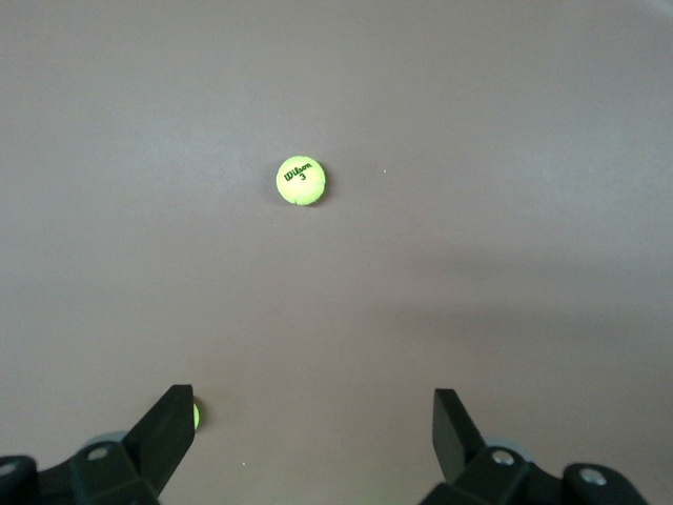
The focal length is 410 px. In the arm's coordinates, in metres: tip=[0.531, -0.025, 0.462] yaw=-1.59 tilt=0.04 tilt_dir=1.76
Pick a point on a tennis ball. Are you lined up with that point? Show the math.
Tennis ball: at (301, 180)
Spot straight below the gripper: (344, 268)
Gap right in the picture ≈ -0.054 m
Gap up in the picture ≈ 0.129 m
Picture right, in the arm's axes = (cos(yaw), sin(yaw)) = (cos(-1.59), sin(-1.59)) = (-0.019, -1.000)
Picture up, in the arm's axes = (-sin(yaw), cos(yaw)) = (1.000, -0.019)
Move = gap right * picture right + gap up * picture up = -0.054 * (-0.019, -1.000) + 0.129 * (1.000, -0.019) = (0.130, 0.052) m
New position = tip + move = (0.531, -0.025) + (0.130, 0.052) = (0.661, 0.027) m
Length of the move = sqrt(0.130^2 + 0.052^2) = 0.140 m
Lined up (within 0.02 m)? 0.140 >= 0.02, so no
